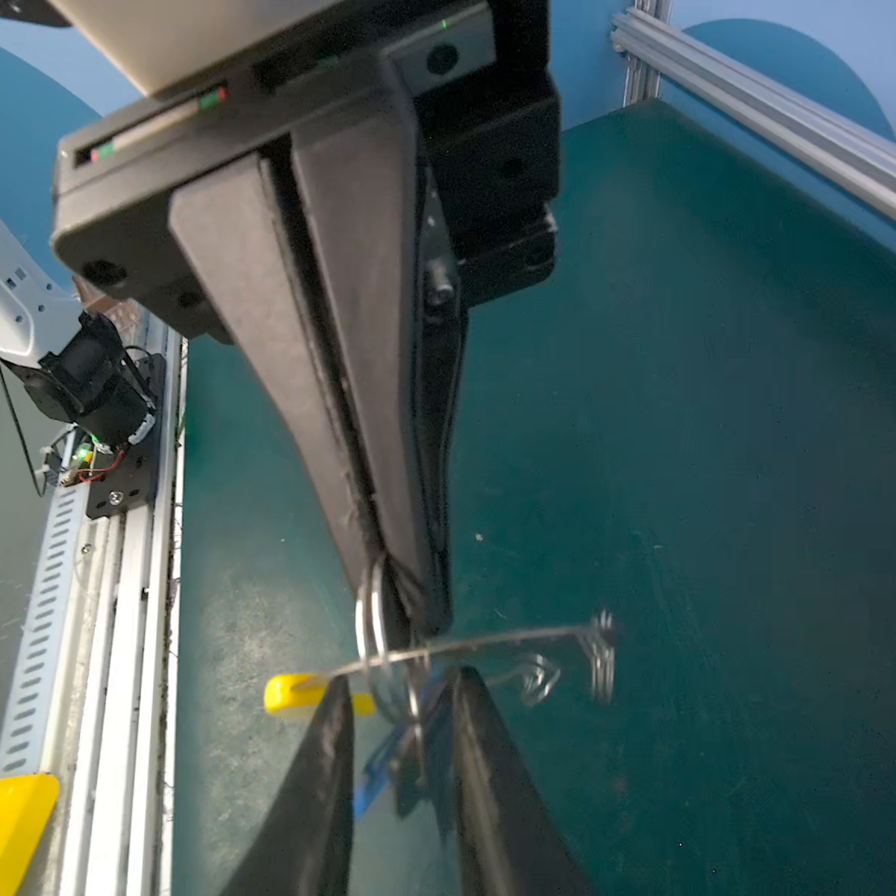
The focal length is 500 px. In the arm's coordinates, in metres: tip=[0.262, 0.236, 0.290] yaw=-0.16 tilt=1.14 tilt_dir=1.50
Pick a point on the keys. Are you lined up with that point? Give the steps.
Keys: at (396, 757)
Where the gripper would land if lowered vertically: (387, 696)
Gap right in the picture ≈ 0.004 m
Gap up in the picture ≈ -0.011 m
Picture right, in the arm's axes = (cos(yaw), sin(yaw)) = (cos(-0.16), sin(-0.16)) = (0.987, -0.159)
Picture up, in the arm's axes = (-sin(yaw), cos(yaw)) = (0.159, 0.987)
Move = gap right * picture right + gap up * picture up = 0.004 * (0.987, -0.159) + (-0.011) * (0.159, 0.987) = (0.002, -0.011) m
New position = tip + move = (0.262, 0.236) + (0.002, -0.011) = (0.264, 0.225) m
Distance to move = sqrt(0.002^2 + (-0.011)^2) = 0.011 m
Lined up (within 0.02 m)? 0.011 < 0.02, so yes
